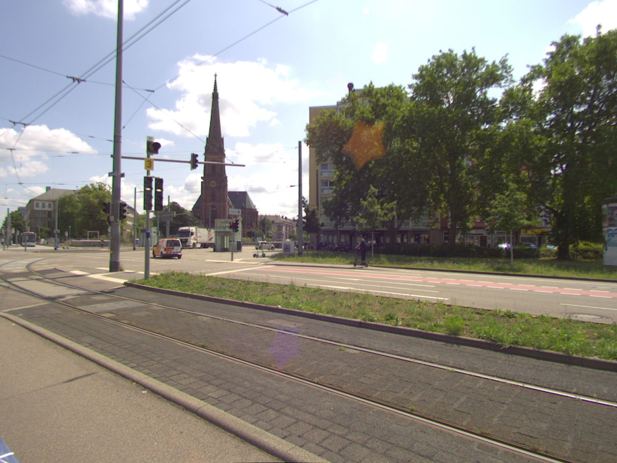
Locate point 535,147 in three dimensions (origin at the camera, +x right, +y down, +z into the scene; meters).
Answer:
(17.52, -6.34, 31.34)

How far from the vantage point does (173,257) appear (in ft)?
108

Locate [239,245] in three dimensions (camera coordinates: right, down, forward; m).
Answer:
(-9.26, 1.80, 50.88)

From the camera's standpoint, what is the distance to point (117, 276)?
16.9m

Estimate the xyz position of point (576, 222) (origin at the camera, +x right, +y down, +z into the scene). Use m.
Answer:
(21.34, -0.69, 32.49)

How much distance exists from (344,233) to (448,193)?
2309 cm

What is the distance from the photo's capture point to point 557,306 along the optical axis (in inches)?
377

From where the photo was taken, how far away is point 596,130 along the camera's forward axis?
33.7 m

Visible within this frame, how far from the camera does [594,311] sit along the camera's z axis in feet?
29.3

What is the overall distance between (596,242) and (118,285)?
34193 mm

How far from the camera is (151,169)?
12.6 meters

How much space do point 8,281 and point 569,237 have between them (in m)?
37.9

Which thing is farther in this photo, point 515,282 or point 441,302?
point 515,282

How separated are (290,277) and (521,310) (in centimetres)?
993

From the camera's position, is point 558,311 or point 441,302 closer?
point 558,311

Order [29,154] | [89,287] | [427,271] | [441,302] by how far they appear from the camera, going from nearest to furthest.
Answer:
[441,302]
[89,287]
[29,154]
[427,271]

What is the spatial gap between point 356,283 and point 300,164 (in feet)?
69.3

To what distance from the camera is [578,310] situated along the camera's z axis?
9107mm

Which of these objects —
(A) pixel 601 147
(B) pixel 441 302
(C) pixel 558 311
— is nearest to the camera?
(C) pixel 558 311

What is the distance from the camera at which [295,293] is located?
1032 centimetres

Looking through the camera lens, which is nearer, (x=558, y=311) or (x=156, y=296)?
(x=558, y=311)

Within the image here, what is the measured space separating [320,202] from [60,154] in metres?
43.4

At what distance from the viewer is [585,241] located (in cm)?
3491
